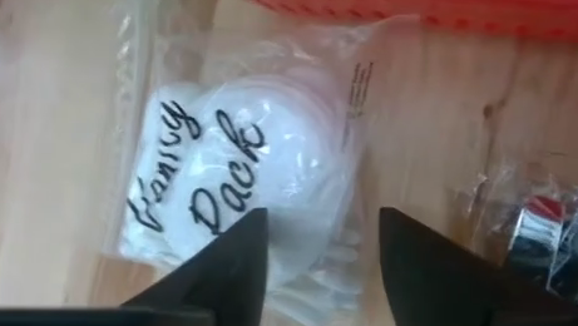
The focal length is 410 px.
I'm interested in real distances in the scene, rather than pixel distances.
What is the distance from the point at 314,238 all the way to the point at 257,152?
0.094 ft

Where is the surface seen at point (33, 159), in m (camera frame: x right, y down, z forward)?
(-0.117, -0.001, 0.186)

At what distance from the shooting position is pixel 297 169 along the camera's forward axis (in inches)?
4.35

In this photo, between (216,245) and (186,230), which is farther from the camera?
(186,230)

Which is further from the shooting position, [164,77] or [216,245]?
[164,77]

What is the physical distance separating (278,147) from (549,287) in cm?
7.9

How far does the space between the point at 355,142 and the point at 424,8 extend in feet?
0.144

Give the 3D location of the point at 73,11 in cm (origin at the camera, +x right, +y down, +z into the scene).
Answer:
(-9.6, -6.7, 17.7)

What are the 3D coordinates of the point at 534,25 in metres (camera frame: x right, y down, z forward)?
(0.056, -0.031, 0.090)

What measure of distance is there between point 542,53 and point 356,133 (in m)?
0.054

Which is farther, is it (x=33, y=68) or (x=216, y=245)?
(x=33, y=68)

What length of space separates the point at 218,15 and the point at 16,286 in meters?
0.155

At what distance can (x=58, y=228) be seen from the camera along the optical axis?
0.178 meters

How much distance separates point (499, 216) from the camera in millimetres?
111

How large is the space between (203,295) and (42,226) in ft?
0.512

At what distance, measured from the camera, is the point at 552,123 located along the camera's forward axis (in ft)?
0.347

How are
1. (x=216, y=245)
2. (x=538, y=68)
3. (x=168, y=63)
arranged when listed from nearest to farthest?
1. (x=216, y=245)
2. (x=538, y=68)
3. (x=168, y=63)

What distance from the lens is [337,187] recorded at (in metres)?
0.112

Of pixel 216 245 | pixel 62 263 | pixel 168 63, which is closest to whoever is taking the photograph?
pixel 216 245

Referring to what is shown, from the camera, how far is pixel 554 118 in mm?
106

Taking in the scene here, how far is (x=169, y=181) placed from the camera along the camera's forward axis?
0.405ft

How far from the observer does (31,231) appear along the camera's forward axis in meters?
0.185

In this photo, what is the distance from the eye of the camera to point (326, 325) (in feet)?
0.426
